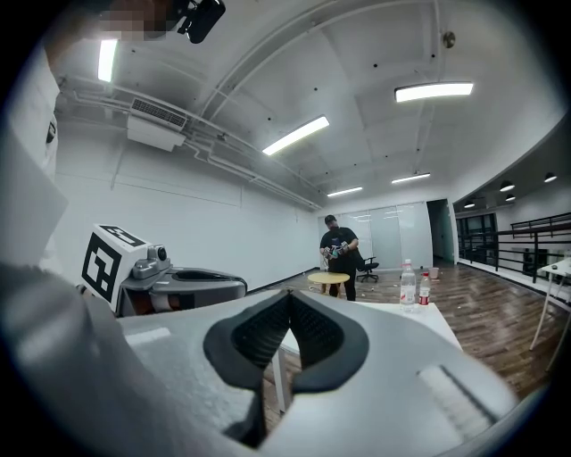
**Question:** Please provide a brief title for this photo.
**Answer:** Gripper View of a White-Walled Room

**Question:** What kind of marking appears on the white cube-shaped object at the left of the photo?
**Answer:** It bears a black-and-white square pattern resembling a fiducial marker.

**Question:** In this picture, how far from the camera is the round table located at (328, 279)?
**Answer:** 1.64 metres

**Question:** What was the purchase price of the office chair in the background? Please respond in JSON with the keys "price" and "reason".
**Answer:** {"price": null, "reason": "The price of the chair cannot be determined from the photo."}

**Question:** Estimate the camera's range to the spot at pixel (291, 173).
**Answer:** 4.18 metres

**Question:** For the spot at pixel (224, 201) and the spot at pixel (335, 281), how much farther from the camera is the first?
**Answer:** 1.22 metres

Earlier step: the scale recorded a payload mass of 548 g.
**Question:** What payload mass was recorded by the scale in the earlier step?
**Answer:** The recorded payload mass was 548 g.

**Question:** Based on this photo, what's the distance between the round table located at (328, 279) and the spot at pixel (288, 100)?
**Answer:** 2.94 metres

